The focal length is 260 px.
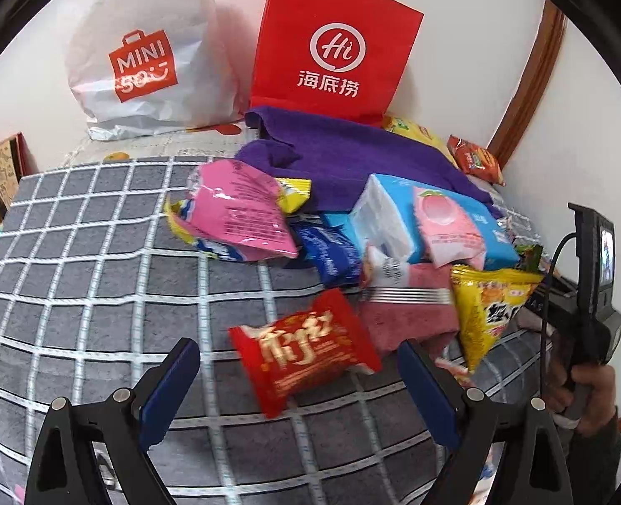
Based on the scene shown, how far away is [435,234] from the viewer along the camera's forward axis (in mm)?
135

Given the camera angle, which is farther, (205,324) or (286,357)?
(205,324)

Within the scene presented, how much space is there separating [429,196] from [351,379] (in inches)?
4.75

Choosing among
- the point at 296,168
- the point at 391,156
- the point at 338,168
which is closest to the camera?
the point at 296,168

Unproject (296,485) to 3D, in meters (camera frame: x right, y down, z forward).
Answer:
(-0.005, 0.113, 0.086)

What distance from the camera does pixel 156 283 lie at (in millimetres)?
146

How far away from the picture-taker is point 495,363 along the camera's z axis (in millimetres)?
162

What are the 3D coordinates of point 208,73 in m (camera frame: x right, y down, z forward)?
(-0.132, -0.244, 0.262)

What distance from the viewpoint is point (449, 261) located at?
13.4 cm

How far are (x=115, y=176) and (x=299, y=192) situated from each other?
0.19m

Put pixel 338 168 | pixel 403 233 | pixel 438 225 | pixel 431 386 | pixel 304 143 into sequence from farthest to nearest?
1. pixel 304 143
2. pixel 338 168
3. pixel 403 233
4. pixel 438 225
5. pixel 431 386

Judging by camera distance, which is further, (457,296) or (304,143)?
(304,143)

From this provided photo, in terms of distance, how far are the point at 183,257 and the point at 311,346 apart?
0.11 metres

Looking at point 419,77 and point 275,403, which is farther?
point 419,77

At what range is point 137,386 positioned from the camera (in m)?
0.06

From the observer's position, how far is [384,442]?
0.11 m

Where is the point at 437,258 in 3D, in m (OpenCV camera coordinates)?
(0.071, 0.002, 0.132)

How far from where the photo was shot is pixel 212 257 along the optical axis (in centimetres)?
17.4

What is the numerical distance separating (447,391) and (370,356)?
0.203ft

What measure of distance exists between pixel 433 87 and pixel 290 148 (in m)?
0.44

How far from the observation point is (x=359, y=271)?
0.18m

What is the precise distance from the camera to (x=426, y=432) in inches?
4.62

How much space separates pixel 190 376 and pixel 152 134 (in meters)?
0.35
